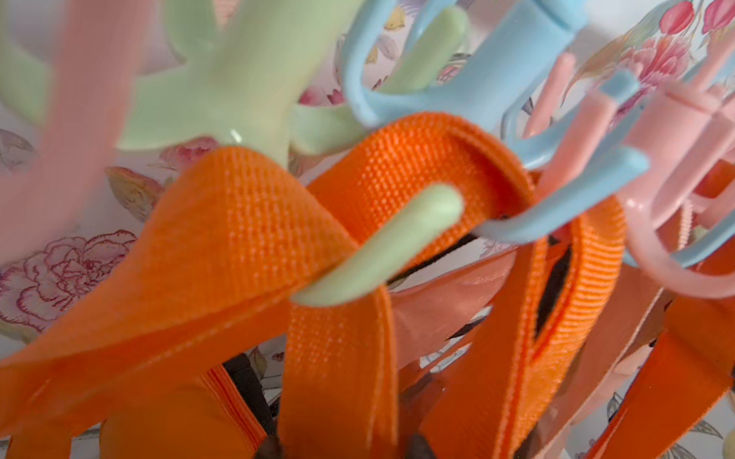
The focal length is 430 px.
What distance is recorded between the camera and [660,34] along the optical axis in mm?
421

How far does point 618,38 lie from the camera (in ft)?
1.33

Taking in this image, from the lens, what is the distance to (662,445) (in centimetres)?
22.3

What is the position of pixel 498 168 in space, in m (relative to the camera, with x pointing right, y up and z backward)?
(0.023, 0.010, -0.078)

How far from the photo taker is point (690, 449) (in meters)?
0.67

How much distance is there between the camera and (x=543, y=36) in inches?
3.04

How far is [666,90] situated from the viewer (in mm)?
98

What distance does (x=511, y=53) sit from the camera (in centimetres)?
7.9

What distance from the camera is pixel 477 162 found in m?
0.08

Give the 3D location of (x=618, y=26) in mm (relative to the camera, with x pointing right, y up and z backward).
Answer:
(223, 171, -393)

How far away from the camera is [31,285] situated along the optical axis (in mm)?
336

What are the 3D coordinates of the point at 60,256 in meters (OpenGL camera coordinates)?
(-0.243, -0.020, -0.330)
